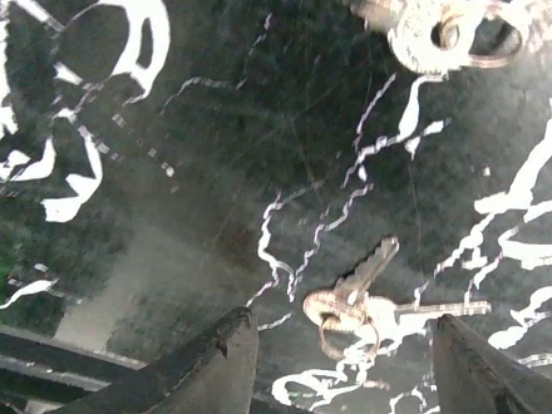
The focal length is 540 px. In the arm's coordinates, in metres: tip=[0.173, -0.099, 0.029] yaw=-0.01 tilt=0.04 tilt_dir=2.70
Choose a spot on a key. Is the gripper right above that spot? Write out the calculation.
Key: pixel (398, 13)
Where the gripper would land: (343, 281)
Gap right in the picture ≈ 0.010 m
Gap up in the picture ≈ 0.081 m
Picture right, in the arm's axes = (cos(yaw), sin(yaw)) = (cos(-0.01), sin(-0.01)) = (1.000, -0.010)
Picture up, in the arm's axes = (-sin(yaw), cos(yaw)) = (0.010, 1.000)
Move = gap right · picture right + gap up · picture up = 0.010 · (1.000, -0.010) + 0.081 · (0.010, 1.000) = (0.011, 0.081) m
New position = tip + move = (0.173, -0.099) + (0.011, 0.081) = (0.184, -0.018) m
Length of the move = √(0.011² + 0.081²) = 0.082 m
Lined up (within 0.02 m)? 0.082 ≥ 0.02, so no
